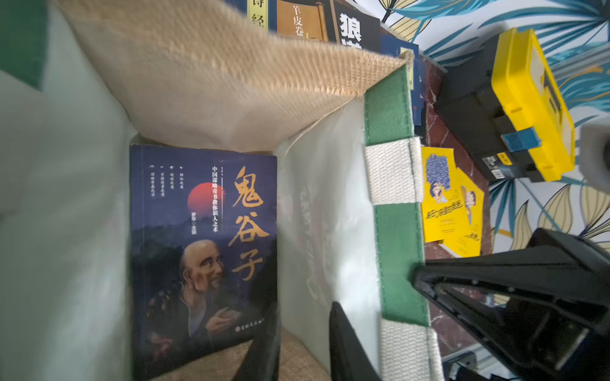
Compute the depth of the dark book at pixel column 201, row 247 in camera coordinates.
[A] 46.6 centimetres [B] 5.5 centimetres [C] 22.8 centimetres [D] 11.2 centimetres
[C]
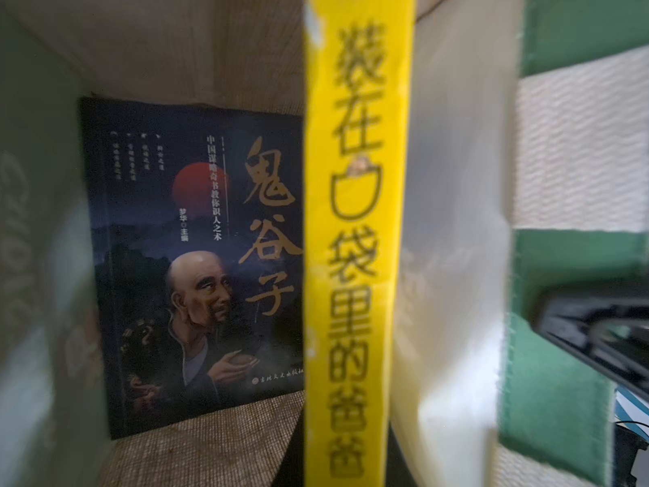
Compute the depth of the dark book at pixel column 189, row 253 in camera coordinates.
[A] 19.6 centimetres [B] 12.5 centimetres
[A]
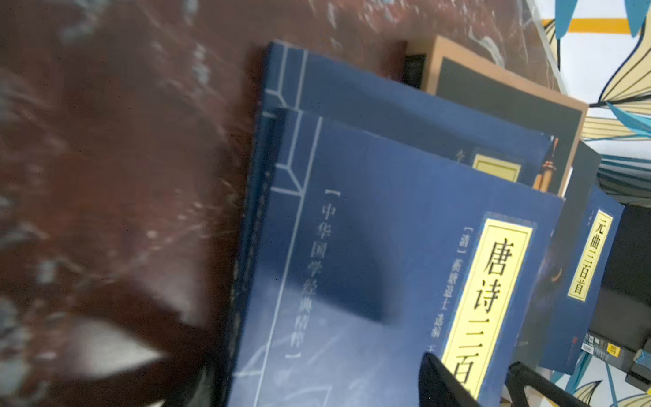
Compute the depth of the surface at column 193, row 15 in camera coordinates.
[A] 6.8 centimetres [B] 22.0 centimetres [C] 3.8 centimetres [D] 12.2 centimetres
[A]
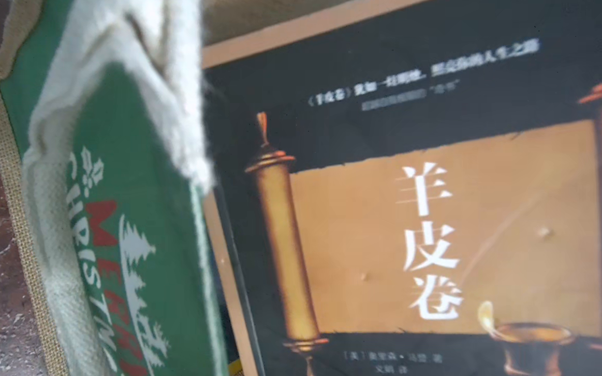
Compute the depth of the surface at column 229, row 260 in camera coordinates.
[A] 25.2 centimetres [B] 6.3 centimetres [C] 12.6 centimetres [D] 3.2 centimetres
[C]
